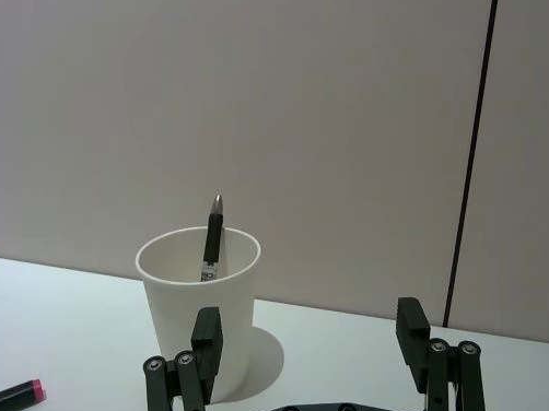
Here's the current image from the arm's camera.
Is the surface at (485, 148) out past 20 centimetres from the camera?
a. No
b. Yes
b
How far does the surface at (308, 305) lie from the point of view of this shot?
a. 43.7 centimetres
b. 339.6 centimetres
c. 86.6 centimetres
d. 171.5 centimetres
a
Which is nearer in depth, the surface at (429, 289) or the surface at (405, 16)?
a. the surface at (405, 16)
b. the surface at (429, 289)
a
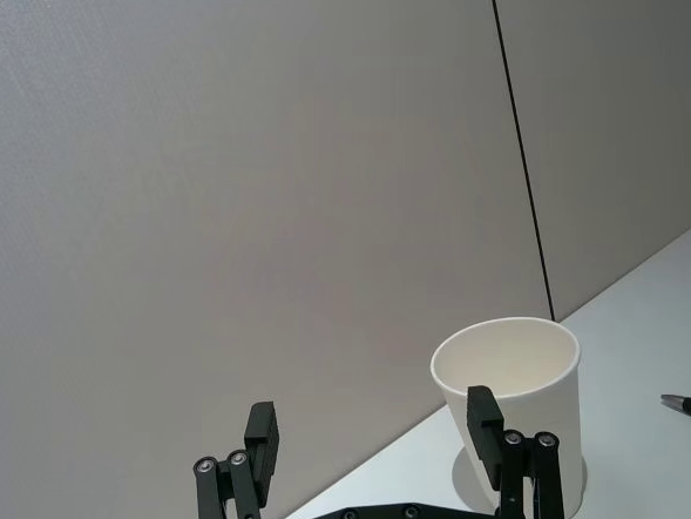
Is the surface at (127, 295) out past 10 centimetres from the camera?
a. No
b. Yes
b
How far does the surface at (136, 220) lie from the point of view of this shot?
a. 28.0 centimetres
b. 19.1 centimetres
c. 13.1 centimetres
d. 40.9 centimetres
a
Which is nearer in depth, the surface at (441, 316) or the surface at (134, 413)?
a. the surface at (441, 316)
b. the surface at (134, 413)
b
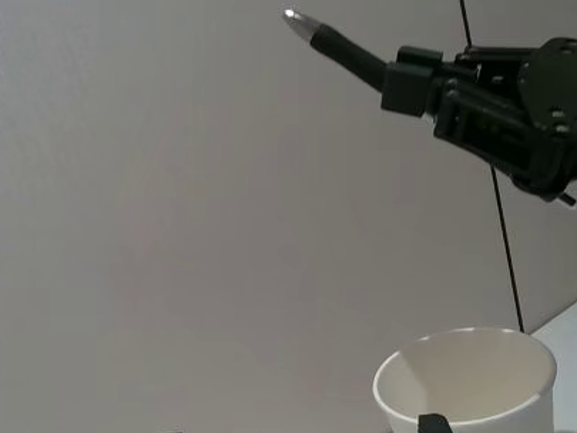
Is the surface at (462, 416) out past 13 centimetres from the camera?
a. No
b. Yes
b
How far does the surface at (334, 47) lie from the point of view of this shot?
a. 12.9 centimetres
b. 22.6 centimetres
b
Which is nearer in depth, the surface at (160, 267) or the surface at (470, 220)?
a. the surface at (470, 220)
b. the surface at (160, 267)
b
